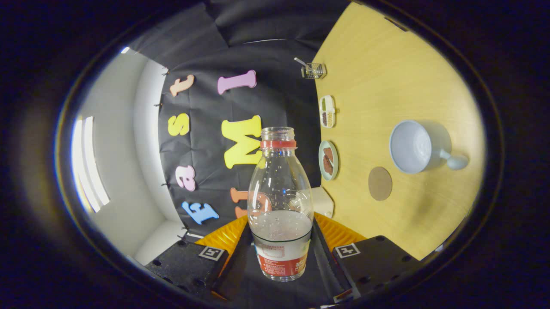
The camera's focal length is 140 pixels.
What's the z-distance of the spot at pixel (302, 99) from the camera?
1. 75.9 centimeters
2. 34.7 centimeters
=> 1
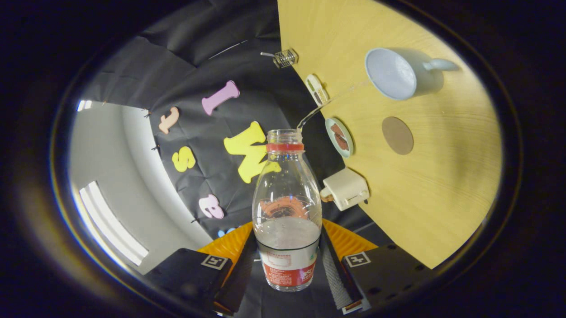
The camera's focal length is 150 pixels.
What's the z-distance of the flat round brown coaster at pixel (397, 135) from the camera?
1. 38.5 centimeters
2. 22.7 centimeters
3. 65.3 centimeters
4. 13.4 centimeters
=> 2
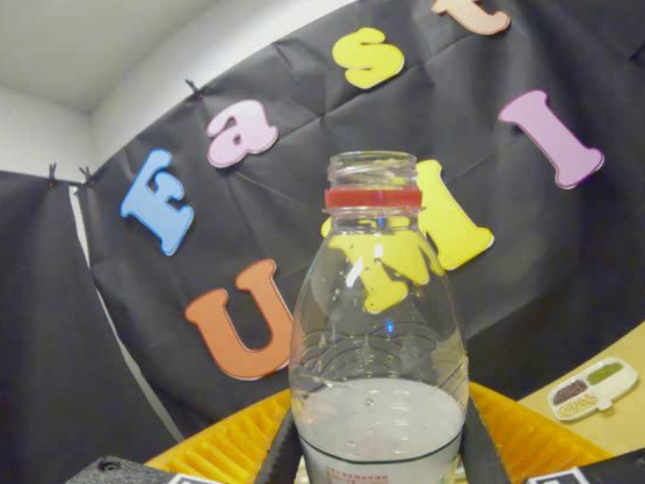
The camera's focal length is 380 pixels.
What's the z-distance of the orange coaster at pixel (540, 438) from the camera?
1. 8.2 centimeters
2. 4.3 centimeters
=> 1
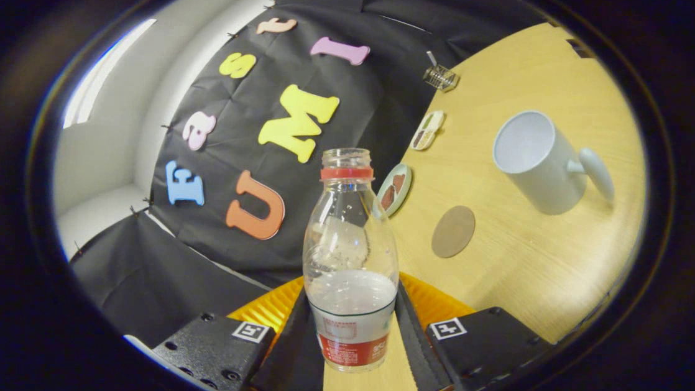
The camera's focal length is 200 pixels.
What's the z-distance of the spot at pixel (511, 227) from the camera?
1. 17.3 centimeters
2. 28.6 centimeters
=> 1
